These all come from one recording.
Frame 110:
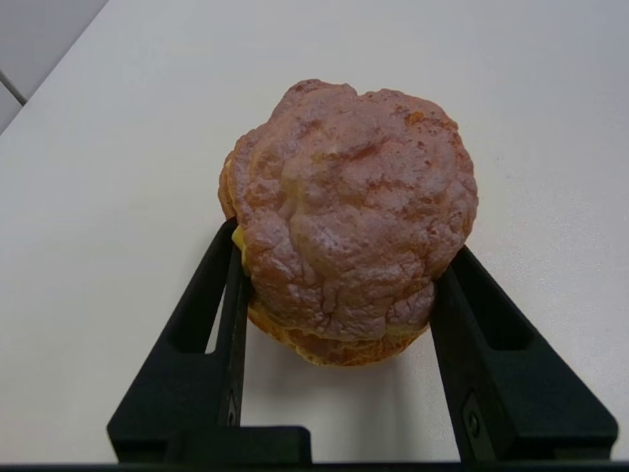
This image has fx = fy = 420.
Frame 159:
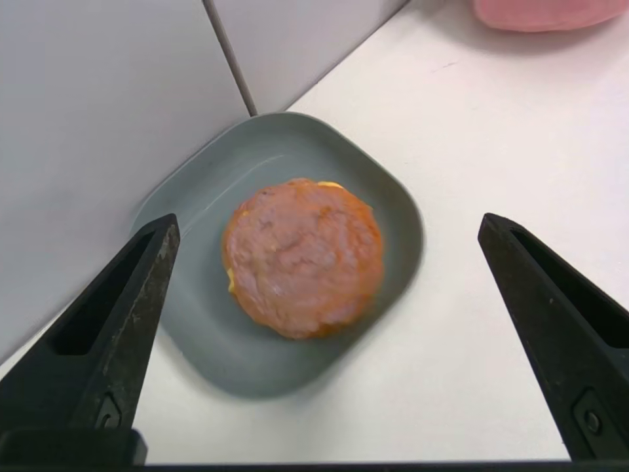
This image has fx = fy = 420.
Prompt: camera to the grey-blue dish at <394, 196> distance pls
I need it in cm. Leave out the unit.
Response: 22

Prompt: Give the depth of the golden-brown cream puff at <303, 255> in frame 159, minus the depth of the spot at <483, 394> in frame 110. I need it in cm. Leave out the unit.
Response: 10

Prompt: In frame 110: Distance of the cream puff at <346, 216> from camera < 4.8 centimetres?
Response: nope

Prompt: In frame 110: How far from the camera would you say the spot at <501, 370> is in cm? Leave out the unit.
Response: 8

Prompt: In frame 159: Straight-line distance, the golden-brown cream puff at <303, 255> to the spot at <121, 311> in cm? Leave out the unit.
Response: 10

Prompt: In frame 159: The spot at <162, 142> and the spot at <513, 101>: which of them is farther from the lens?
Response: spot at <513, 101>

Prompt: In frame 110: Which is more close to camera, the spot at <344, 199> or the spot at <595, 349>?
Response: spot at <344, 199>

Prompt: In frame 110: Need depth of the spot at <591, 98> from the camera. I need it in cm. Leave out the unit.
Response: 19

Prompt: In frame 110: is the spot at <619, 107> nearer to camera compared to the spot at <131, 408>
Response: nope

